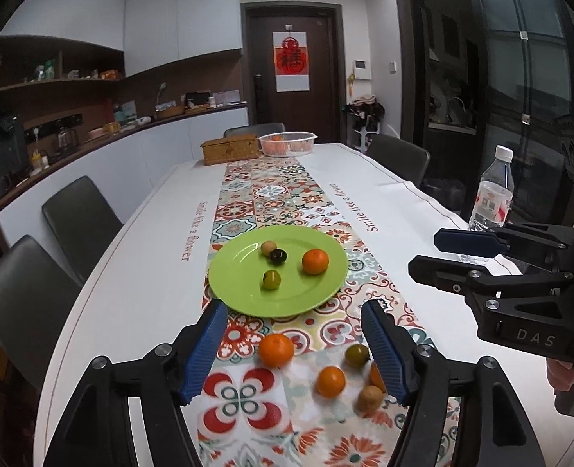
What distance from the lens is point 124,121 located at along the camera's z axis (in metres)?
1.720

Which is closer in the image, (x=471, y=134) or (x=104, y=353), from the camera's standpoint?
(x=104, y=353)

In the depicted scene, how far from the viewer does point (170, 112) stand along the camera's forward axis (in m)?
1.711

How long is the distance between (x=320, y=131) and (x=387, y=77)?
3.074 feet

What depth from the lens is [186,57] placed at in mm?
1412

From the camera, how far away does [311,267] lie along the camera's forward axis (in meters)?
0.353

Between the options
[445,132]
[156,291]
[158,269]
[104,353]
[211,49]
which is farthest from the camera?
[445,132]

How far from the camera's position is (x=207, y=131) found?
5.864 ft

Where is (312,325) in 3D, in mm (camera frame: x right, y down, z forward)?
(32, 118, 292)

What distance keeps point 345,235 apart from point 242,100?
1.974 meters

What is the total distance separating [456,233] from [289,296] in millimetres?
241

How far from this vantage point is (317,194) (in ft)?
2.094

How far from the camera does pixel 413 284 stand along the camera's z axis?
33.2 cm

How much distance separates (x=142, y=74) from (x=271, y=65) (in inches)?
49.09

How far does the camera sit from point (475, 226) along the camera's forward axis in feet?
1.034

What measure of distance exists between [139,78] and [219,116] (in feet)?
3.158

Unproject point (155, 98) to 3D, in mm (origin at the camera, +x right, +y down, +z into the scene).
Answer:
(-1220, -1259, 1730)

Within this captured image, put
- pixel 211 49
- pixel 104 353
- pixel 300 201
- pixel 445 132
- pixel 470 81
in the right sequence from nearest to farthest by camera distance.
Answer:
pixel 104 353, pixel 300 201, pixel 211 49, pixel 445 132, pixel 470 81

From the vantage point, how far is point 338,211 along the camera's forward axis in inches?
21.74

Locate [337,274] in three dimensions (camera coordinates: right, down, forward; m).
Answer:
(0.074, 0.061, 0.343)

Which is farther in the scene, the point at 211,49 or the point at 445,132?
the point at 445,132

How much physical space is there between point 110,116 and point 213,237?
219.4cm

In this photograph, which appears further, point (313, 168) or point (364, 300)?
point (313, 168)
